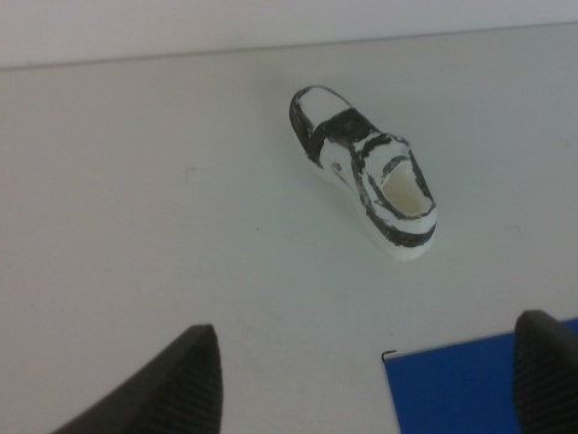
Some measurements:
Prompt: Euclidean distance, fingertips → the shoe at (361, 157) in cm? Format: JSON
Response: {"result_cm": 28.3}

